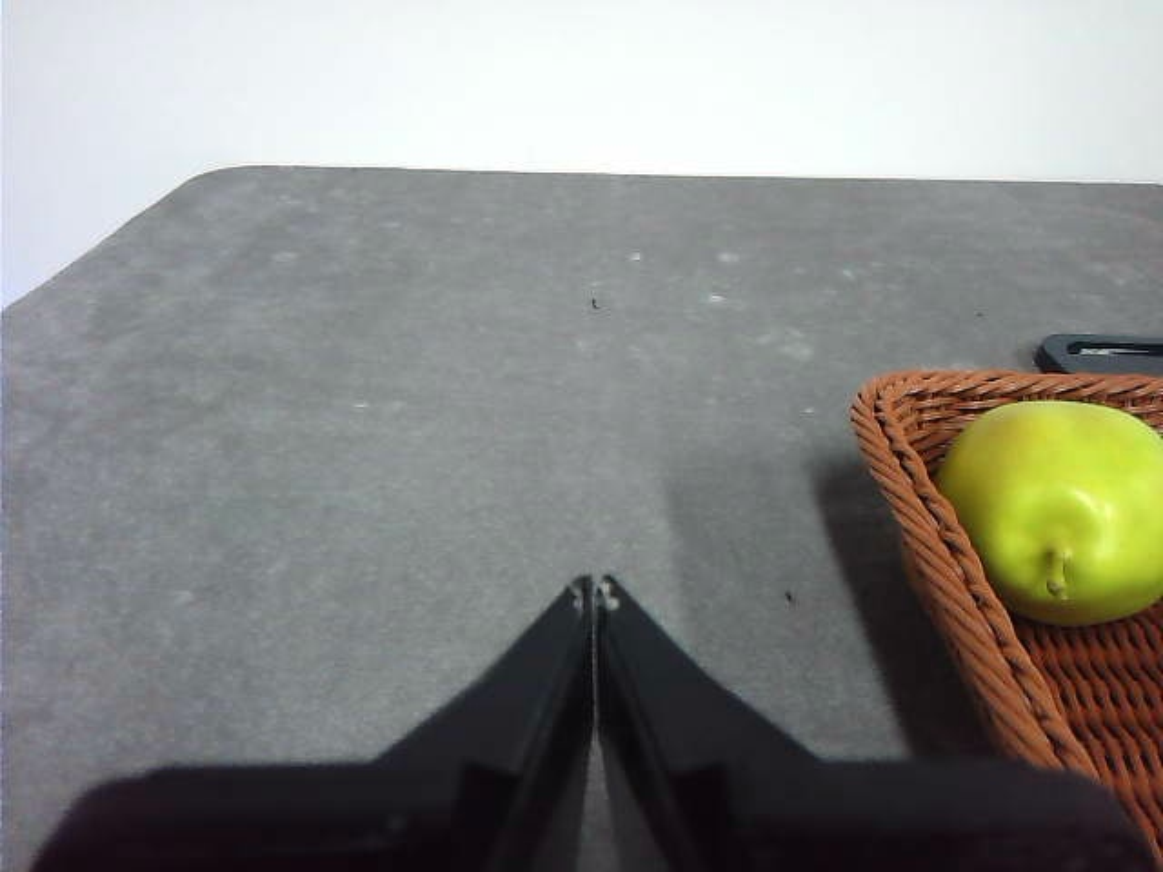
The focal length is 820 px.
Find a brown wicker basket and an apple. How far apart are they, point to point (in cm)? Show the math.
Brown wicker basket: at (1027, 673), depth: about 18.9 cm
Apple: at (1051, 482), depth: about 23.5 cm
Difference across the image: about 5.1 cm
Depth difference = 23.5 - 18.9 = 4.6 cm
Distance = sqrt(difference across the image^2 + depth difference^2) = sqrt(5.1^2 + 4.6^2) = 6.9 cm
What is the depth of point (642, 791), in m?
0.087
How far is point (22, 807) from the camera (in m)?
0.224
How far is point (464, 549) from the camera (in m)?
0.316
